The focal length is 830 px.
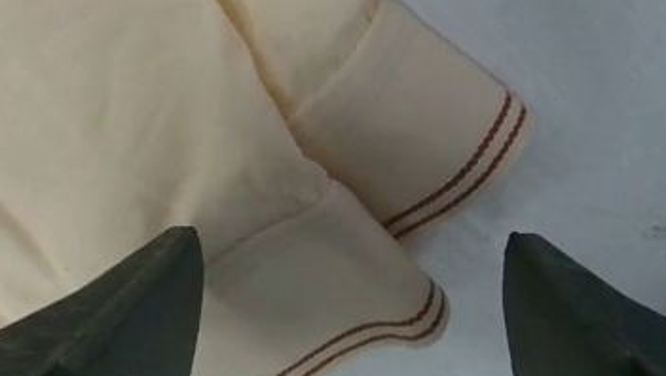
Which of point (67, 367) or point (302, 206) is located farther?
point (302, 206)

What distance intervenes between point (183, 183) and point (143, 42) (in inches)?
1.09

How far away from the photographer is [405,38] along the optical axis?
0.141m

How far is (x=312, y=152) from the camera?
0.503ft

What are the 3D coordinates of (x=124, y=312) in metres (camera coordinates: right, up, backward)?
(-0.026, -0.016, -0.106)

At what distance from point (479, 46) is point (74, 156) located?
0.078 metres

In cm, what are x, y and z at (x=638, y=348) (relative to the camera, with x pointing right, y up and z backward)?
(3.3, -1.7, -8.9)

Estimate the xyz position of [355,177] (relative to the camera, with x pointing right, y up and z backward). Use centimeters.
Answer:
(0.4, 0.2, -15.5)

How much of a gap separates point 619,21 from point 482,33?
0.023 meters

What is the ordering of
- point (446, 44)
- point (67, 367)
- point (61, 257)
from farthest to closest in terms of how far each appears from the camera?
1. point (61, 257)
2. point (446, 44)
3. point (67, 367)

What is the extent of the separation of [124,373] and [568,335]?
57 mm

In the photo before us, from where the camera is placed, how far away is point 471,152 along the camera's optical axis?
151mm

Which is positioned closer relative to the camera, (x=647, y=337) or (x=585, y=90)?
(x=647, y=337)

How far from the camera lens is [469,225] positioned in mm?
159

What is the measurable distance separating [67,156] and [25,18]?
0.028 meters

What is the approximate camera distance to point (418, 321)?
0.552ft

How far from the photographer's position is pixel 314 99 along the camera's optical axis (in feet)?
0.487

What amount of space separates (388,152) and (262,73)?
27 mm

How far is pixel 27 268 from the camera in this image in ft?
0.561

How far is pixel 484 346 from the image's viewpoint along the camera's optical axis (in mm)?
174

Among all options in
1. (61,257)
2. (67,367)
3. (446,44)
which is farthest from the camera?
(61,257)

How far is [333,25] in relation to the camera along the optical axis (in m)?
0.141
